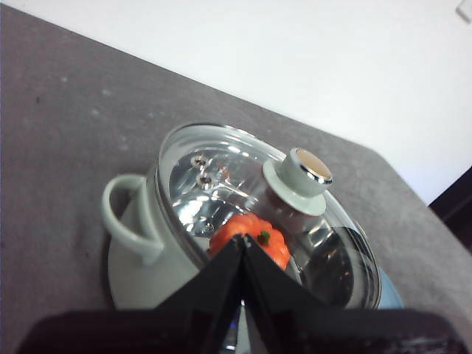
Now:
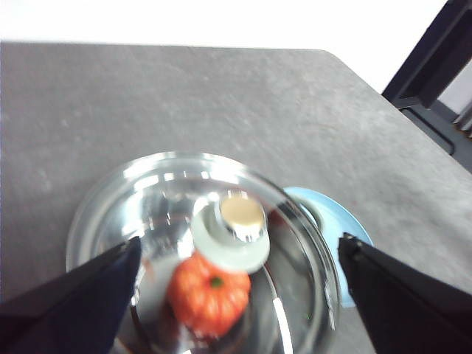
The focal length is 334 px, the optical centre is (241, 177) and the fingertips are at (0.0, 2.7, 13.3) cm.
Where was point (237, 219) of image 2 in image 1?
[309, 166]
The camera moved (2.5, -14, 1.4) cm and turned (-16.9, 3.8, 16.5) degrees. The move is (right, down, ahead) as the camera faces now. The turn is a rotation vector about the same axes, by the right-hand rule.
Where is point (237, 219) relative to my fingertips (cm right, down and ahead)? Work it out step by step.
Match in image 1: (309, 166)
Lens distortion: small
Without the rotation = (309, 166) rotated by (16.9, -3.8, -16.5) degrees = (269, 48)
Shift in y = 48 - 219 = -171 px
Pixels from centre = 48 - 177 = -129 px
Depth = (focal length · move down - pixels from centre · move ahead) / shift = (334 · (-14) - (-129) · 1.4) / (-171) = (-4676 - (-180.6)) / (-171) = -4495.4 / (-171) = 26.3 cm
Right of the camera = (x - centre x) · depth / focal length = (237 - 241) · 26.3 / 334 = -0.3 cm
Down from the camera = (y - centre y) · depth / focal length = (219 - 177) · 26.3 / 334 = 3.3 cm
From the fingertips = (right, down, depth) - fingertips = (-0.3, 3.3, 26.3) - (0.0, 2.7, 13.3) = (-0.3, 0.6, 13.0) cm
Between the fingers? no
